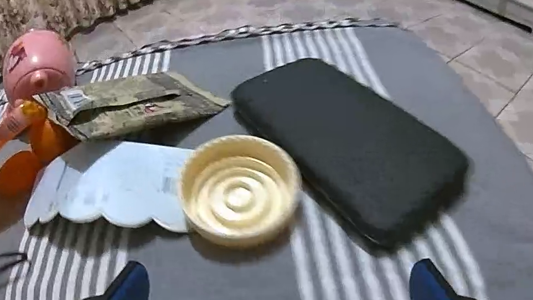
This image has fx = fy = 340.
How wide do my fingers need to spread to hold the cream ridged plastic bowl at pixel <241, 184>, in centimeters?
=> Around 6.0 centimeters across.
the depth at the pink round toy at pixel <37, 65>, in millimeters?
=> Somewhere near 228 millimeters.
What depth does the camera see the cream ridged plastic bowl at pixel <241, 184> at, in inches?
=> The cream ridged plastic bowl at pixel <241, 184> sits about 6.9 inches away.
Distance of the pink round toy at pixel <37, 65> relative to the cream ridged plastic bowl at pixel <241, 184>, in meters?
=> My estimate is 0.213 meters.
